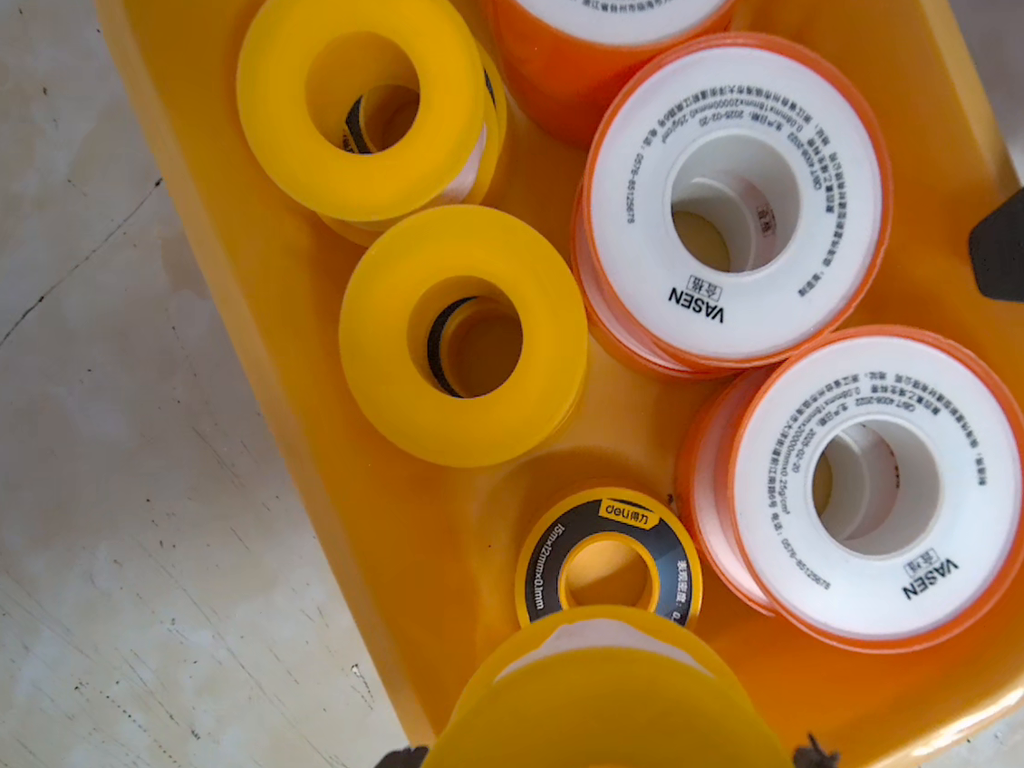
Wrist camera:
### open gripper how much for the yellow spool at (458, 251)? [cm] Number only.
5.7

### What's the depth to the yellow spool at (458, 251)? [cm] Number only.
14.0

